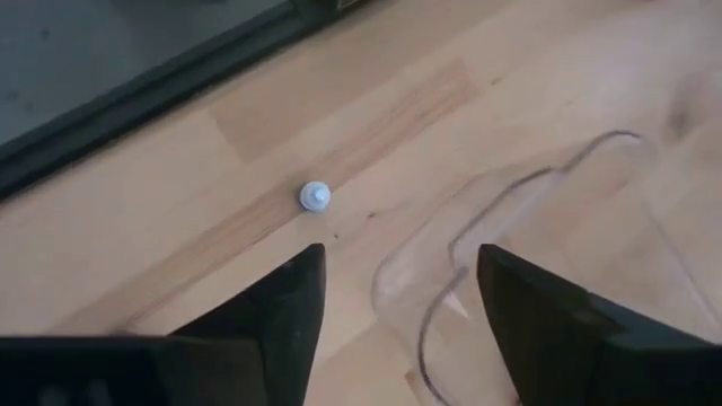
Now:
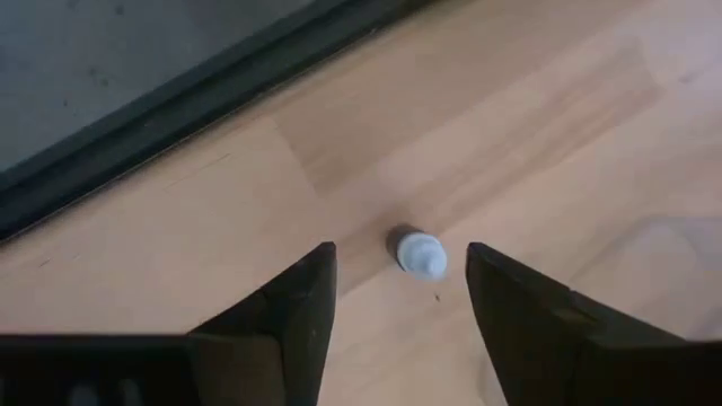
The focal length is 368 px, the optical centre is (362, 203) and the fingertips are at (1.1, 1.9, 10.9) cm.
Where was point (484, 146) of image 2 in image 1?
[362, 127]
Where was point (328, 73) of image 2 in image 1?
[247, 77]
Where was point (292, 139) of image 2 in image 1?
[223, 125]
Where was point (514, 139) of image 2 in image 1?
[383, 122]
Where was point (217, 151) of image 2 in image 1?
[165, 135]
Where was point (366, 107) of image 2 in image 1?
[275, 102]
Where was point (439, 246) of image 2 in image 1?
[329, 193]
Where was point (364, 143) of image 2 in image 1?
[276, 128]
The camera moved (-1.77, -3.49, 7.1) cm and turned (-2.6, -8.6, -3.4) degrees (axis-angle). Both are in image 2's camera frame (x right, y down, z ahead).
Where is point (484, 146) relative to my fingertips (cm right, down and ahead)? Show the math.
Match in image 1: (362, 127)
Lens distortion: small
Corrected for the turn = (362, 127) rotated by (2.6, 8.6, 3.4) degrees = (423, 110)
Parallax in x = 423 - 484 = -61 px
Pixels from centre = 423 - 362 = 61 px
Depth = (focal length * move right - pixels from centre * move ahead) / parallax = (368 * (-1.77) - 61 * 7.1) / (-61) = (-651.36 - 433.1) / (-61) = -1084.46 / (-61) = 17.8 cm
Right of the camera = (x - centre x) * depth / focal length = (484 - 362) * 17.8 / 368 = 5.9 cm
Down from the camera = (y - centre y) * depth / focal length = (146 - 203) * 17.8 / 368 = -2.8 cm
From the fingertips = (right, down, depth) - fingertips = (5.9, -2.8, 17.8) - (1.1, 1.9, 10.9) = (4.8, -4.7, 6.9) cm
Between the fingers? no
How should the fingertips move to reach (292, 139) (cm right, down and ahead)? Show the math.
Match in image 1: (223, 125)
Lens distortion: small
Corrected for the turn = (223, 125) rotated by (2.6, 8.6, 3.4) degrees = (287, 105)
Parallax in y = 105 - 139 = -34 px
Pixels from centre = 105 - 203 = -98 px
Depth = (focal length * move down - pixels from centre * move ahead) / parallax = (368 * (-3.49) - (-98) * 7.1) / (-34) = (-1284.32 - (-695.8)) / (-34) = -588.52 / (-34) = 17.3 cm
Right of the camera = (x - centre x) * depth / focal length = (292 - 362) * 17.3 / 368 = -3.3 cm
Down from the camera = (y - centre y) * depth / focal length = (139 - 203) * 17.3 / 368 = -3.0 cm
From the fingertips = (right, down, depth) - fingertips = (-3.3, -3.0, 17.3) - (1.1, 1.9, 10.9) = (-4.4, -4.9, 6.4) cm
Between the fingers? no
